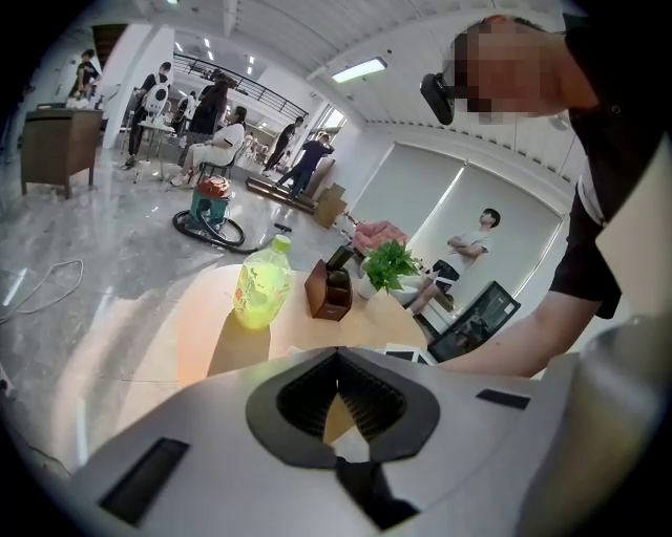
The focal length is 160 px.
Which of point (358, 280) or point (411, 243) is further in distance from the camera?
point (411, 243)

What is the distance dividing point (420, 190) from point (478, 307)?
87.45 inches

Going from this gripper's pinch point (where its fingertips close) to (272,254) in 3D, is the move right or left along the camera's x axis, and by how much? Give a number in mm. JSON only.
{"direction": "left", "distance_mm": 113}

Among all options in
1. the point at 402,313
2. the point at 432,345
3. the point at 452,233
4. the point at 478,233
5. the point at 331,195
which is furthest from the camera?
the point at 331,195

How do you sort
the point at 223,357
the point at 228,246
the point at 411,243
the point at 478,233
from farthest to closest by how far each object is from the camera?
1. the point at 411,243
2. the point at 478,233
3. the point at 228,246
4. the point at 223,357

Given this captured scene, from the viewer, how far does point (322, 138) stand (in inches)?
106.79

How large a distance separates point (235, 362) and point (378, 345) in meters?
0.432

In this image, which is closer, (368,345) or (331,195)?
(368,345)

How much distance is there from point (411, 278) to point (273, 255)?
216.3 cm

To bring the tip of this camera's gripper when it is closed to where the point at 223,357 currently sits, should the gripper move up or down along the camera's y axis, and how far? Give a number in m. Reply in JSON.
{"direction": "down", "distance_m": 0.105}

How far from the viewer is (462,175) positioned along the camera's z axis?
1966mm

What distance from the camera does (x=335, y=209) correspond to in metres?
3.338

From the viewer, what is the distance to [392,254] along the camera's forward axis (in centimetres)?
58.1

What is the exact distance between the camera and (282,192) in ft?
10.974

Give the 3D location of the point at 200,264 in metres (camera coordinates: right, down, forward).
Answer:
(-0.883, -0.038, 0.870)

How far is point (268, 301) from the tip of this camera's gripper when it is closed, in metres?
0.201

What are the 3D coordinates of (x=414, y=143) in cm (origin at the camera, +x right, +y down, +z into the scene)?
(163.6, -258.8, 249.4)

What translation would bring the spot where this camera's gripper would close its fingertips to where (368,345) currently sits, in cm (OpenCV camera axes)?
(10.3, 18.8, 36.4)

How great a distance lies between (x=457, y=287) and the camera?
1.977m

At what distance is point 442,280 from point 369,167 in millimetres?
3085

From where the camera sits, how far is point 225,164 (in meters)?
1.588

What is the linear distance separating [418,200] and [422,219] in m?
0.390

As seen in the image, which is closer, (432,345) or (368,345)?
(368,345)

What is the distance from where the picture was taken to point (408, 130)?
239.5cm

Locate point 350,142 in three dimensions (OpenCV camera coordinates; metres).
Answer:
(0.465, -3.575, 3.683)

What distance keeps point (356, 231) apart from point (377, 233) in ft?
1.527

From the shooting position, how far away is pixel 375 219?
3.157 m
